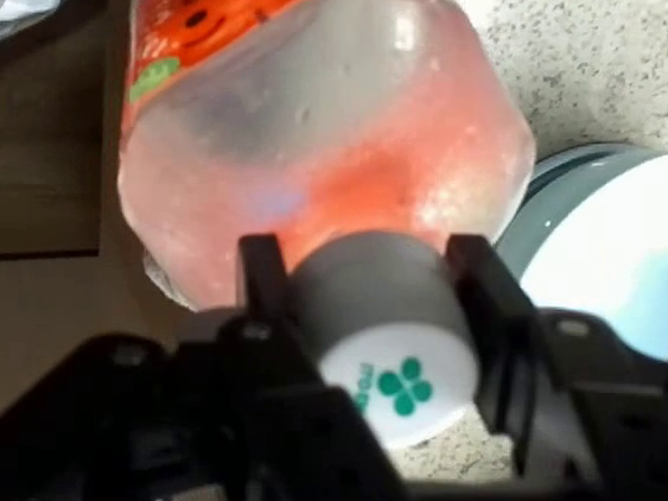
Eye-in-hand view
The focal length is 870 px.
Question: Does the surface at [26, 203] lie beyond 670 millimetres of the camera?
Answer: Yes.

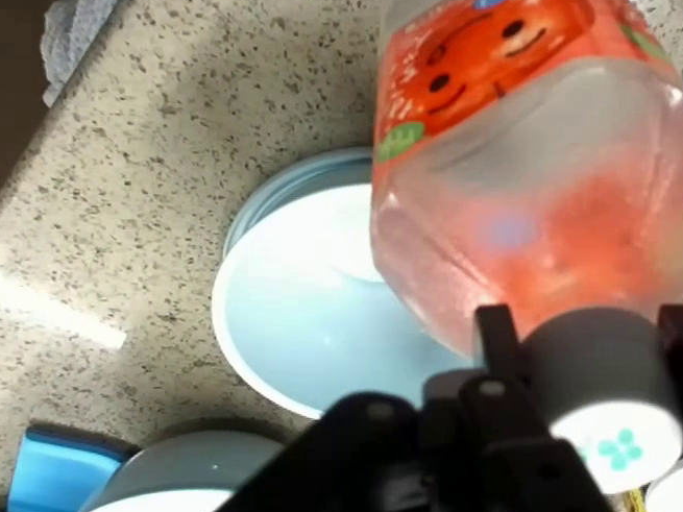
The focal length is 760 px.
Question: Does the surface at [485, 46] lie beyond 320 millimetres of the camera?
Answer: No.

